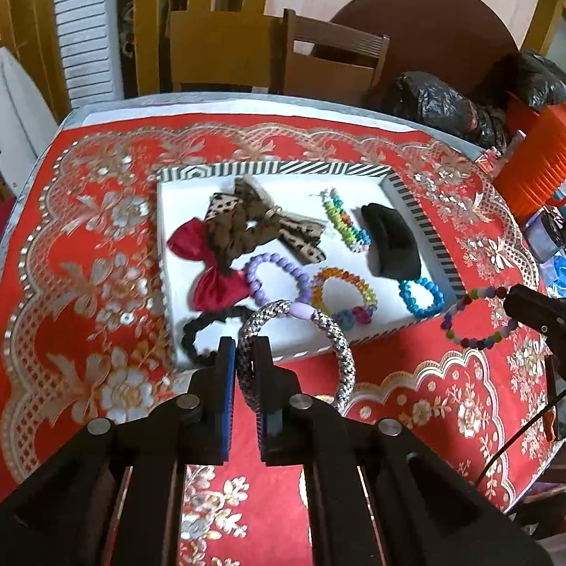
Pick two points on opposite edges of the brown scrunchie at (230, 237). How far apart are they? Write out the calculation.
True span ≈ 4.6 cm
Opposite edges: (224, 212), (253, 250)
Apparent span = √((253 - 224)² + (250 - 212)²) = 48 px
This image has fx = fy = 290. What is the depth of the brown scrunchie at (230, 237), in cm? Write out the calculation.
Distance from the camera = focal length · true span / apparent span = 290 · 4.6 / 48 = 27.8 cm
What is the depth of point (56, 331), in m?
0.23
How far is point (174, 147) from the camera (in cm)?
38.8
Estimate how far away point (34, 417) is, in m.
0.18
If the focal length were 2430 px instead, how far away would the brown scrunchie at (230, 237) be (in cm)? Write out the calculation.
Distance from the camera = focal length · true span / apparent span = 2430 · 4.6 / 48 = 232.9 cm
